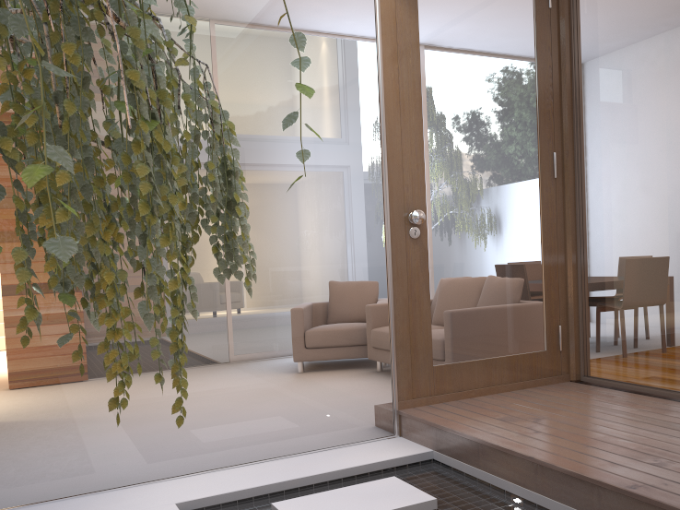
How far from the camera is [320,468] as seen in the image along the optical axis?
3515mm

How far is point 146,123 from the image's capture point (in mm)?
1237

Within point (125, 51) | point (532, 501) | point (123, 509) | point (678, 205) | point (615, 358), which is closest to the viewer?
point (125, 51)

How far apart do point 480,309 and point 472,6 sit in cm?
161

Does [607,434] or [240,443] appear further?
[240,443]

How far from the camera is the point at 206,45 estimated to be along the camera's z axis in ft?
12.3

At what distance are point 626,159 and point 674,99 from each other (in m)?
0.45

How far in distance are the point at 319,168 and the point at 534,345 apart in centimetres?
154

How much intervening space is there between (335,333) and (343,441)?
0.53 metres

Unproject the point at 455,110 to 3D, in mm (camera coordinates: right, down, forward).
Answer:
(584, -764, 4127)

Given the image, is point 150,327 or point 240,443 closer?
point 150,327

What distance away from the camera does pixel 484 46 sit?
4.19m

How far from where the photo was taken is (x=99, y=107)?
359 centimetres

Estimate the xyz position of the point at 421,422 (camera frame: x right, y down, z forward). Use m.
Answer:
(0.39, 0.80, 3.73)

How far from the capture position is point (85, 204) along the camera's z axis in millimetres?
1325

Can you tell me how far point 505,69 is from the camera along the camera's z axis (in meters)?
4.23

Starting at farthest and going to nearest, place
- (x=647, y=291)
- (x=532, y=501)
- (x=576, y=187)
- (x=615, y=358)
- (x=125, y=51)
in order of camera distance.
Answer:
(x=576, y=187)
(x=615, y=358)
(x=647, y=291)
(x=532, y=501)
(x=125, y=51)

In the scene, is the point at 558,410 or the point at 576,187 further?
the point at 576,187

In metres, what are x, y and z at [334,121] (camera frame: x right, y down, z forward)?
(-0.03, -0.64, 3.91)

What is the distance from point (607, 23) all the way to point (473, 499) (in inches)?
102

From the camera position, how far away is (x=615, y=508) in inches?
91.6

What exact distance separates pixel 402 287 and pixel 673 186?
1.44 metres

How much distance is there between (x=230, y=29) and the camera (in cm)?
377
